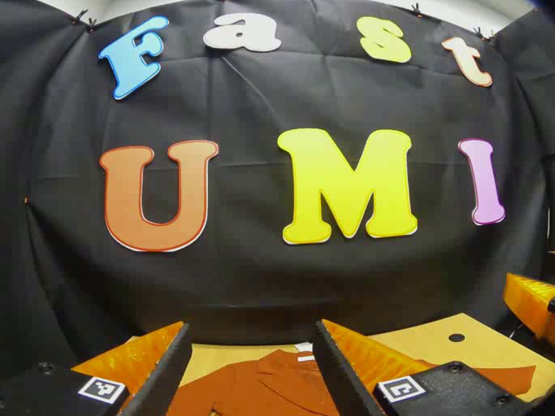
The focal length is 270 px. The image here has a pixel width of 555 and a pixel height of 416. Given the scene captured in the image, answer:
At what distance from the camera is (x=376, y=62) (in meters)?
0.568

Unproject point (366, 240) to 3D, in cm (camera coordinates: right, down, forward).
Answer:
(20.2, 8.3, 56.2)

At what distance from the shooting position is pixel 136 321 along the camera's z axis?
1.757ft

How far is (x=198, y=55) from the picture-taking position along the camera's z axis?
51.3 cm

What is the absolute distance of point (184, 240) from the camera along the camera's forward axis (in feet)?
1.767

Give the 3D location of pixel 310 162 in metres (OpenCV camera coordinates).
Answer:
(0.072, -0.112, 0.548)

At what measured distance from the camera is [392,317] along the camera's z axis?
57.4 centimetres

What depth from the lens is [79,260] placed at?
51.7cm

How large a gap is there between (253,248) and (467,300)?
0.656 meters

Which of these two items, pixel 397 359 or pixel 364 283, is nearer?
pixel 397 359

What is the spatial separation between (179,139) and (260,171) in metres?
0.205

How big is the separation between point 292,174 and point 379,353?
48.8cm

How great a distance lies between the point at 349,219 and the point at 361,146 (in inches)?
7.46

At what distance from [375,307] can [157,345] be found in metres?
0.604

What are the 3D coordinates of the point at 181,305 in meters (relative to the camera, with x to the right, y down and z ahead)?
(-0.223, 0.262, 0.542)

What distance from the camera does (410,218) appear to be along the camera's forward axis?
0.559 metres

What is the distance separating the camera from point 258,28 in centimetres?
51.7

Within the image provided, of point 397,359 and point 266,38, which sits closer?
point 397,359

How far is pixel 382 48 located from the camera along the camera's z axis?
1.789 ft

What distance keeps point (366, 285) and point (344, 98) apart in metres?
0.503
